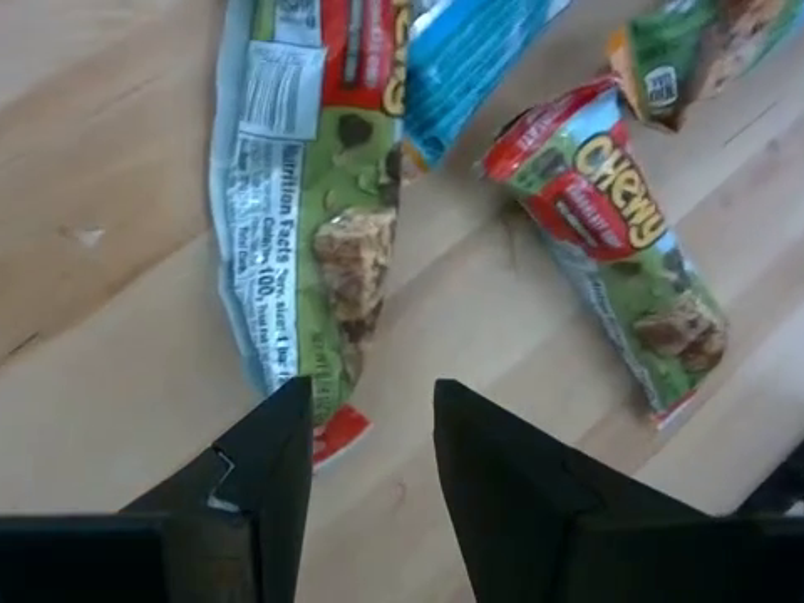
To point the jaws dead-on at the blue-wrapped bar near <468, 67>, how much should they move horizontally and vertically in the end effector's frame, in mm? 23 mm right, 65 mm up
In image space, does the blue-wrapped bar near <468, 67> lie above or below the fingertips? above
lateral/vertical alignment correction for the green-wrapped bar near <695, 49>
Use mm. 88 mm right, 71 mm up
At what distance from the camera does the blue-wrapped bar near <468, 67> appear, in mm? around 124 mm
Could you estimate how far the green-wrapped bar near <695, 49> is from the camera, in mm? around 142 mm
